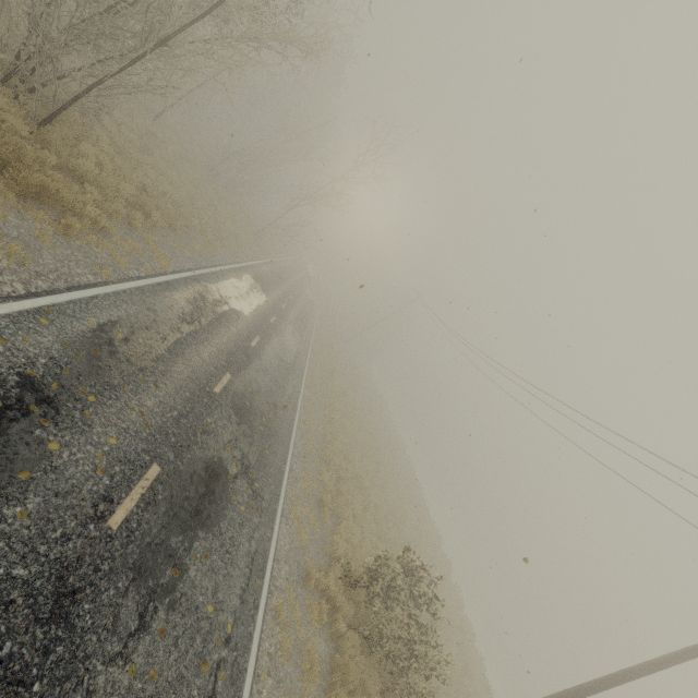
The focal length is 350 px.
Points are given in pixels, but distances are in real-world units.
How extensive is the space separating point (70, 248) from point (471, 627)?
2817 centimetres

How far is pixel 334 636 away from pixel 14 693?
770 cm

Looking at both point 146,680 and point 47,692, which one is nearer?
point 47,692

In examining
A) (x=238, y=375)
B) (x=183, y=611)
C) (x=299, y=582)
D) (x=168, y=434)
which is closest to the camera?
(x=183, y=611)

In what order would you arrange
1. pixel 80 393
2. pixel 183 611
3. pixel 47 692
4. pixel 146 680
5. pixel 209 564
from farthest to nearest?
1. pixel 209 564
2. pixel 80 393
3. pixel 183 611
4. pixel 146 680
5. pixel 47 692

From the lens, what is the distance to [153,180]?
51.0 ft

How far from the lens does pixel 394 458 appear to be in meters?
32.0

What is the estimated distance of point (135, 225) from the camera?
1141cm

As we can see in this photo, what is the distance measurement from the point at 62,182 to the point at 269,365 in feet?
29.7

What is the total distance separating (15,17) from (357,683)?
74.4 feet

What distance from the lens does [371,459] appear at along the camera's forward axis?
24.0 meters

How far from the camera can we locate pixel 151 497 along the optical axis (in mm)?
6090

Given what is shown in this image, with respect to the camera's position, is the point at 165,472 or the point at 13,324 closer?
the point at 13,324

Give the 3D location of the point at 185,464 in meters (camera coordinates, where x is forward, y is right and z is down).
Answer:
(7.32, -3.42, 2.41)

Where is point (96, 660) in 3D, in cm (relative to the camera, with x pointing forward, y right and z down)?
(416, -301, 371)

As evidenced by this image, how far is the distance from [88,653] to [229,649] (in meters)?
2.58

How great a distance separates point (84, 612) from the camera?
4309mm

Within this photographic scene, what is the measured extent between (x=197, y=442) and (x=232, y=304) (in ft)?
28.5

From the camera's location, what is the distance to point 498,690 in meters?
22.8

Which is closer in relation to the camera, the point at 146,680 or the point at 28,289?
the point at 146,680

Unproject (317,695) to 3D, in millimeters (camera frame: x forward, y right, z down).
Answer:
(7496, -668, 7438)
